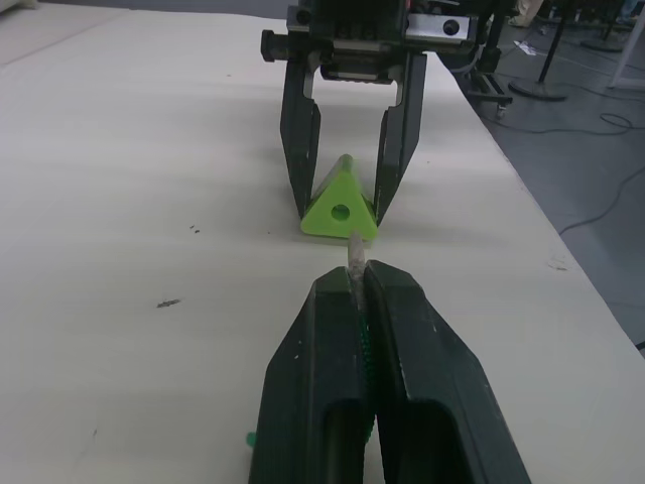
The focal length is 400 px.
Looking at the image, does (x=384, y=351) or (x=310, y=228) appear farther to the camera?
(x=310, y=228)

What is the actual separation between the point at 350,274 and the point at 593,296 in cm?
12.2

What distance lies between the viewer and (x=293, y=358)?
68 mm

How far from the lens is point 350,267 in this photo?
10.2 centimetres

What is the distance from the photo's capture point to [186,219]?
0.181 m

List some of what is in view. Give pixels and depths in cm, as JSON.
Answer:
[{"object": "lime green block", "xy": [340, 205], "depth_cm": 17.0}]

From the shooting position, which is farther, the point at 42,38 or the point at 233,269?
the point at 42,38

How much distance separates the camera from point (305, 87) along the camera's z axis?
17.6cm

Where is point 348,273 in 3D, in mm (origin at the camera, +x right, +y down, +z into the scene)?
(6, 7, 90)

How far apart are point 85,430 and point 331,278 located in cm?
8.1

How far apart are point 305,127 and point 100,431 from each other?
0.132 metres

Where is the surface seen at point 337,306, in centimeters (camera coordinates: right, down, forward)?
(0.3, 1.2, 7.4)

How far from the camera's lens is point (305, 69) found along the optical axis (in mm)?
175

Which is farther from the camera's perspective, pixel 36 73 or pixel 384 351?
pixel 36 73

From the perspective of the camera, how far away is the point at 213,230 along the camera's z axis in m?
0.176

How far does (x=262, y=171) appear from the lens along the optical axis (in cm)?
21.7

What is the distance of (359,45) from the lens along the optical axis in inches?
6.35

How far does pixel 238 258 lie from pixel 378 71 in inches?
4.32
